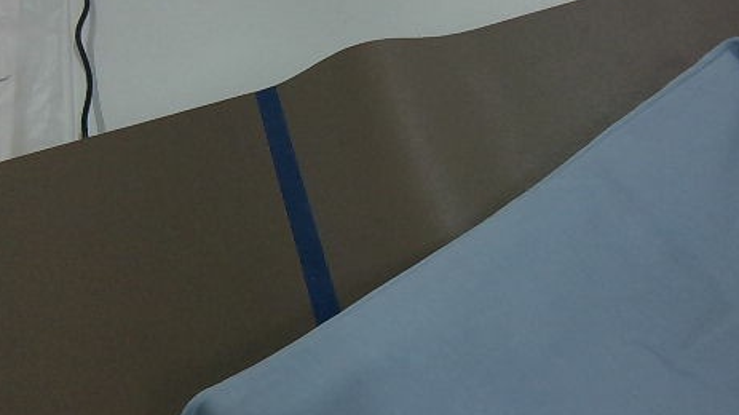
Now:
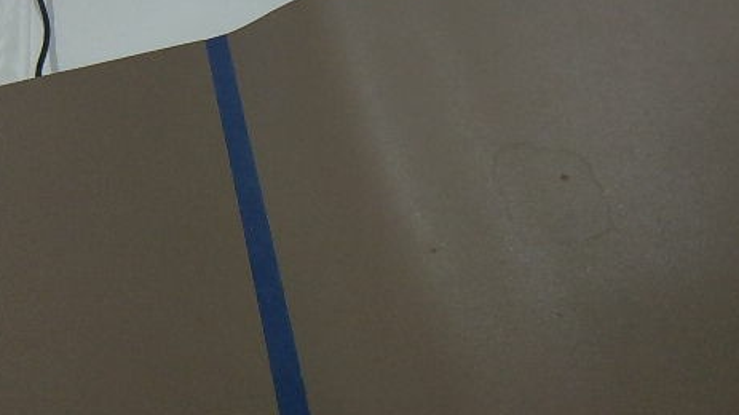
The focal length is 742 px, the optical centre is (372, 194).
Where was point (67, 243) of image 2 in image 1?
[136, 300]
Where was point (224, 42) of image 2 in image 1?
[274, 93]
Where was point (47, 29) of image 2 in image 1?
[89, 78]
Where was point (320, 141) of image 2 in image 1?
[373, 189]
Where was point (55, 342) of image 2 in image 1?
[130, 399]
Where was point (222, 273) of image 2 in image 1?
[288, 325]
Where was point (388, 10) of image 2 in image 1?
[431, 55]
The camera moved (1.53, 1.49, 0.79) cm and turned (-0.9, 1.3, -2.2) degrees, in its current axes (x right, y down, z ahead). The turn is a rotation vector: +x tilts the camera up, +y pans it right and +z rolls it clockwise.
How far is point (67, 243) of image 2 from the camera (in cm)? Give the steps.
Match in image 1: (136, 300)
Lens distortion: small
Without the rotation = (136, 300) rotated by (0.9, -1.3, 2.2) degrees = (114, 279)
Shift in x = 114 - 67 = 47 px
Pixels from centre = 114 - 372 = -258 px
Depth = (focal length * move right - pixels from centre * move ahead) / shift = (742 * 1.53 - (-258) * 0.79) / 47 = (1135.26 - (-203.82)) / 47 = 1339.08 / 47 = 28.5 cm
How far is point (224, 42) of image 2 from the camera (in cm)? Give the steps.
Match in image 1: (274, 93)
Lens distortion: small
Without the rotation = (274, 93) rotated by (0.9, -1.3, 2.2) degrees = (261, 77)
Shift in x = 261 - 224 = 37 px
Pixels from centre = 261 - 372 = -111 px
Depth = (focal length * move right - pixels from centre * move ahead) / shift = (742 * 1.53 - (-111) * 0.79) / 37 = (1135.26 - (-87.69)) / 37 = 1222.95 / 37 = 33.1 cm
